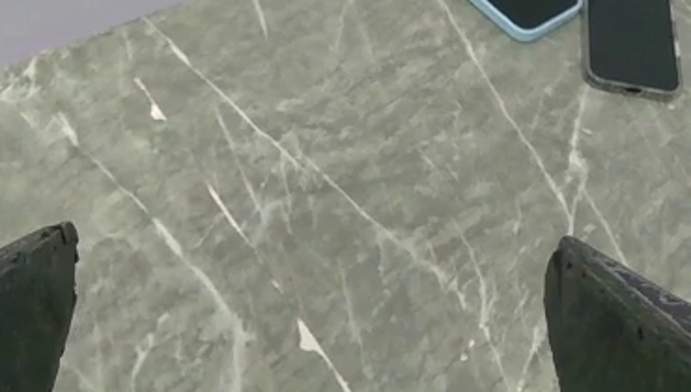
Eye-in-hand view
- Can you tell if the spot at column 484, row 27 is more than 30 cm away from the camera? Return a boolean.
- True
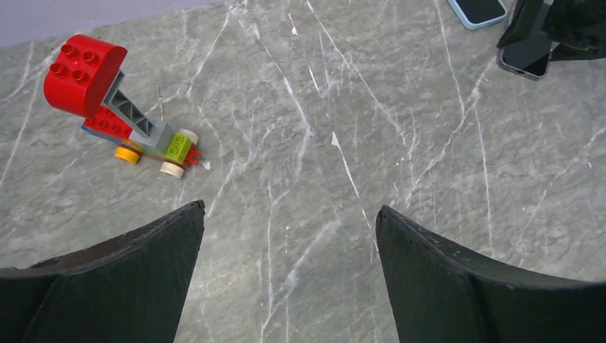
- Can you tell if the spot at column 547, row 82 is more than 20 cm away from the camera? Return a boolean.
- True
